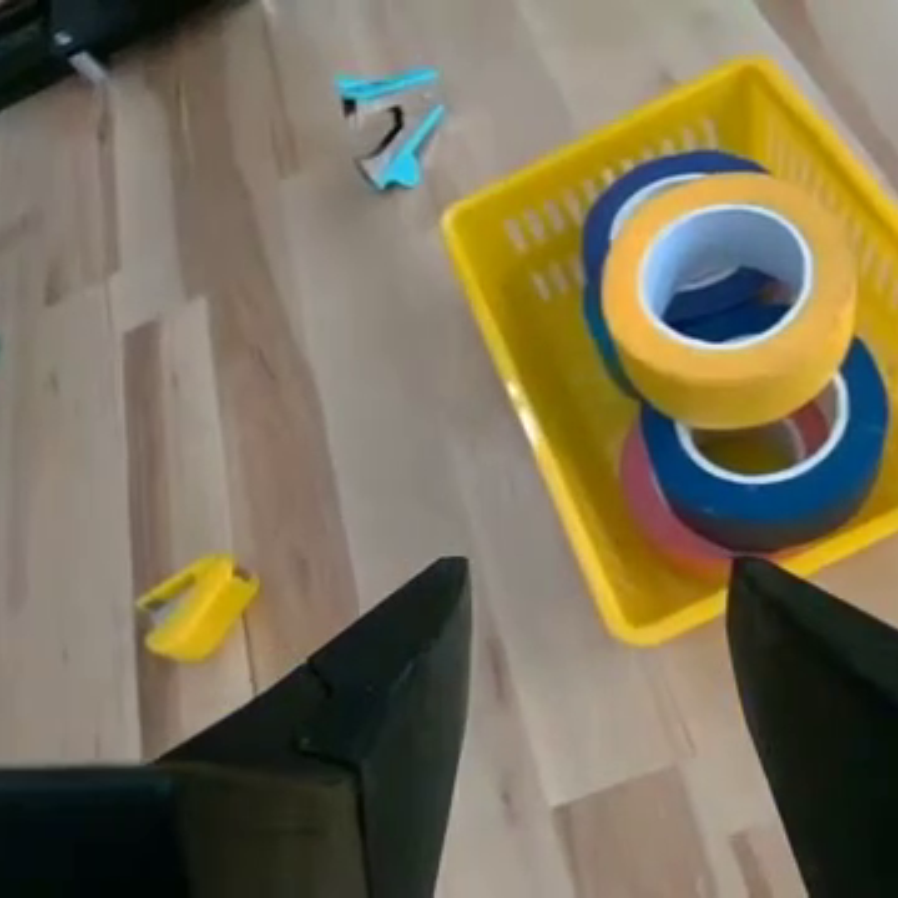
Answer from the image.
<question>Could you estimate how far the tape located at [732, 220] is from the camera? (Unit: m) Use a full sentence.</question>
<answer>Measured from the camera, the tape located at [732, 220] is 0.20 m away.</answer>
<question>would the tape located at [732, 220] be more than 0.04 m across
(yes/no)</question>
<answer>yes</answer>
